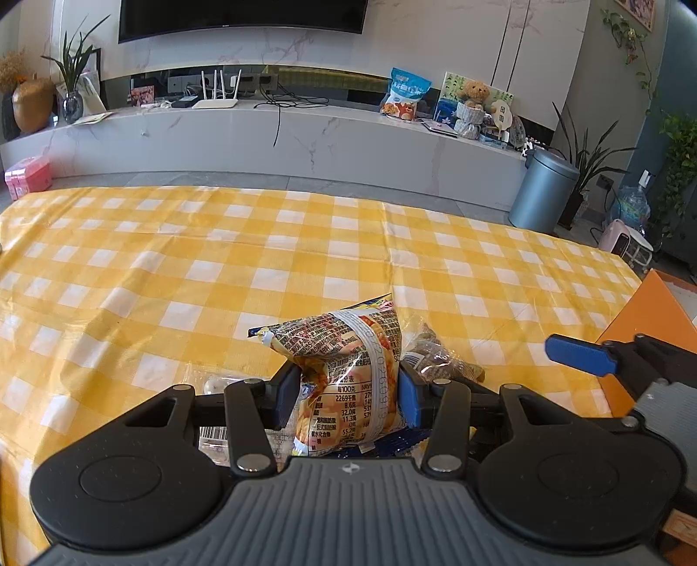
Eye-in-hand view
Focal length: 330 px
The yellow snack bag near (343, 370) appears at a camera distance of 13.2 cm.
The camera sees the checked tablecloth near (174, 261) at a depth of 27.6 cm.
Of the spot at pixel (267, 454) and the spot at pixel (317, 89), the one farther from the camera is the spot at pixel (317, 89).
Along the camera's viewing axis, the spot at pixel (360, 318) is 14.8 cm out.
Along the camera's viewing axis, the spot at pixel (594, 365) is 15.1 cm out.
